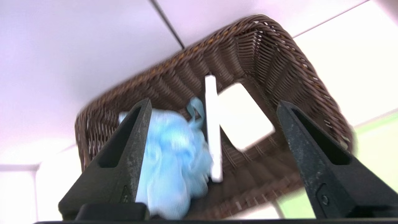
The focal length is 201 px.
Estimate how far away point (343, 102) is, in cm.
29.2
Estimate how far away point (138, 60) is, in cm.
25.3
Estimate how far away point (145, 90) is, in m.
0.281
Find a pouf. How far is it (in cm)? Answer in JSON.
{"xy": [174, 161], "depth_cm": 21.9}
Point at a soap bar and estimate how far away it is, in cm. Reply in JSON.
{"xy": [243, 117], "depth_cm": 27.9}
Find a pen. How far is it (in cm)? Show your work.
Pixel: (213, 128)
Opposite edges: (209, 74), (217, 182)
Size in the image = √((217 − 209)² + (182 − 74)²) = 108 px
Real size ≈ 15.5 cm
Distance from the camera = focal length × real size ÷ size in the image = 201 × 15.5 ÷ 108 = 28.8 cm
